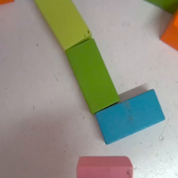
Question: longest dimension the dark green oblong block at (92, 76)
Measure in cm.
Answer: 6.0 cm

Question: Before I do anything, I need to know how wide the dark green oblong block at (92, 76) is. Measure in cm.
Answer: 2.8 cm

